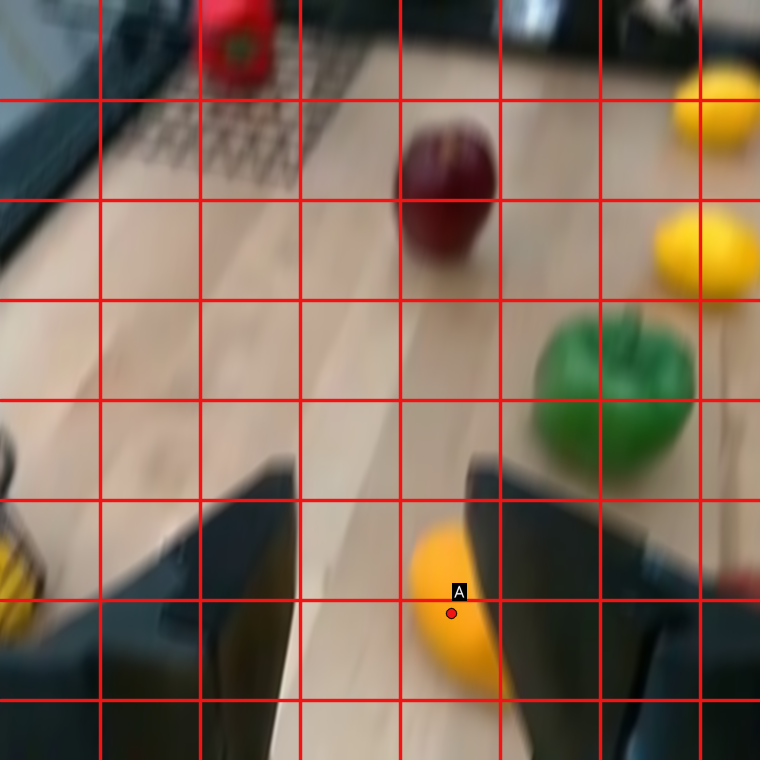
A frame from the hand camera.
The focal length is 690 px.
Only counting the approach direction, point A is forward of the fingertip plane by 14.3 centimeters.
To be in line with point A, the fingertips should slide 4.6 centimeters right.
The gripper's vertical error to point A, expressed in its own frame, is 13.3 centimeters down.
